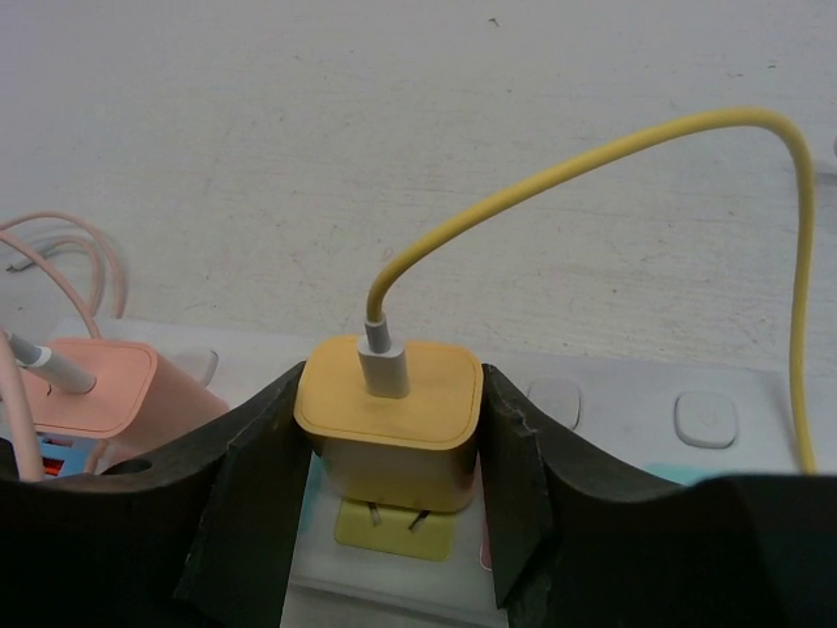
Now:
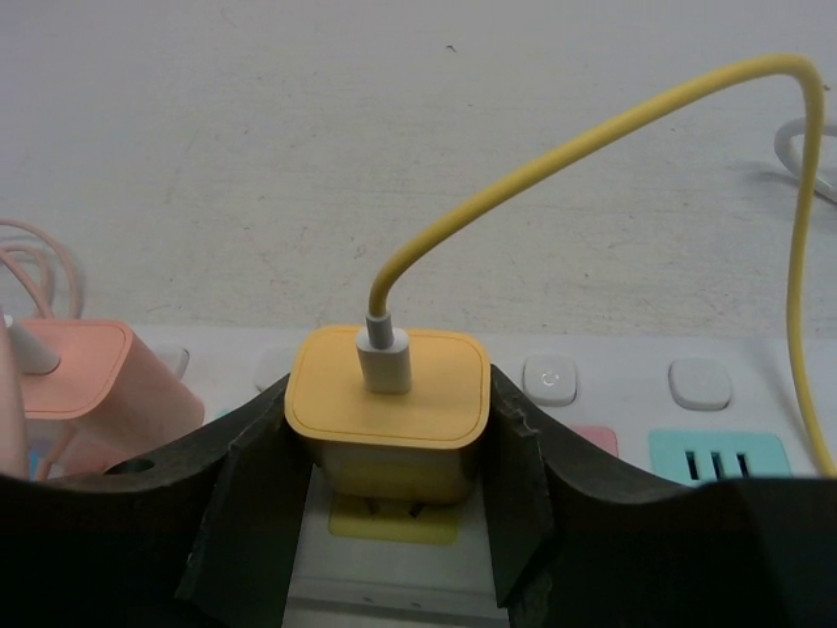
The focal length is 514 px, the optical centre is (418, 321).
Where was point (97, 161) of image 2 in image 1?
[140, 148]
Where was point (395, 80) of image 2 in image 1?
[432, 60]
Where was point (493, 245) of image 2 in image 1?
[521, 253]
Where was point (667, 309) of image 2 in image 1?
[696, 332]
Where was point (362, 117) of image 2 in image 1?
[397, 103]
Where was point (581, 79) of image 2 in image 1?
[631, 59]
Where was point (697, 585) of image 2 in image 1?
on the gripper
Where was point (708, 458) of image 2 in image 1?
hidden
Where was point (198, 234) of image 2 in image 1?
[232, 230]
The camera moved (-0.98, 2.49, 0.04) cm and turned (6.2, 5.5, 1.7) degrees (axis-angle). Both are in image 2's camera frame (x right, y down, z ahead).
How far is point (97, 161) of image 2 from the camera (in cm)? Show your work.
Same point in image 1: (140, 148)
Lens distortion: small
Corrected for the turn = (140, 148) rotated by (-6.2, -5.5, -1.7) degrees = (78, 209)
Disparity in y = 209 - 161 = 48 px
Pixels from centre = 209 - 321 = -112 px
Depth = (focal length × move down - pixels from centre × move ahead) / disparity = (514 × 2.49 - (-112) × 0.04) / 48 = (1279.86 - (-4.48)) / 48 = 1284.34 / 48 = 26.8 cm
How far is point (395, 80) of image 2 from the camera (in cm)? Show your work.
Same point in image 1: (432, 60)
Lens distortion: small
Corrected for the turn = (432, 60) rotated by (-6.2, -5.5, -1.7) degrees = (376, 126)
Disparity in y = 126 - 80 = 46 px
Pixels from centre = 126 - 321 = -195 px
Depth = (focal length × move down - pixels from centre × move ahead) / disparity = (514 × 2.49 - (-195) × 0.04) / 46 = (1279.86 - (-7.8)) / 46 = 1287.66 / 46 = 28.0 cm
